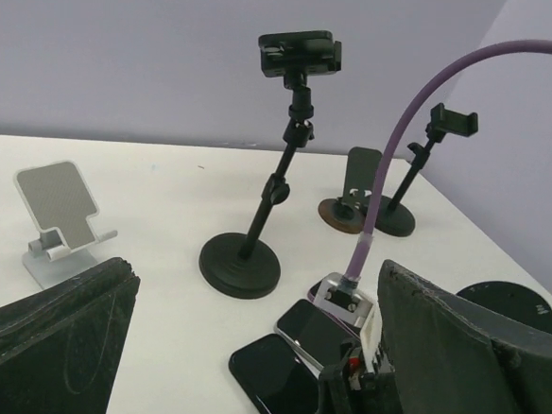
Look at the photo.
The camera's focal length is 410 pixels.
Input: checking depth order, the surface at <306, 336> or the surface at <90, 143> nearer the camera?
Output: The surface at <306, 336>.
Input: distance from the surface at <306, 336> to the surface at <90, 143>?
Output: 477 millimeters.
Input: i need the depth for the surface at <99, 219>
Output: 547 millimeters.
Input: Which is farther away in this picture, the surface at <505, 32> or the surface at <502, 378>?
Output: The surface at <505, 32>.
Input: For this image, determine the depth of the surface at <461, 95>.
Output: 974 millimeters.
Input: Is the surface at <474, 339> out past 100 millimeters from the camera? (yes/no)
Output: No.
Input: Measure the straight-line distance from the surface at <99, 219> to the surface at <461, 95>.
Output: 845 millimeters.
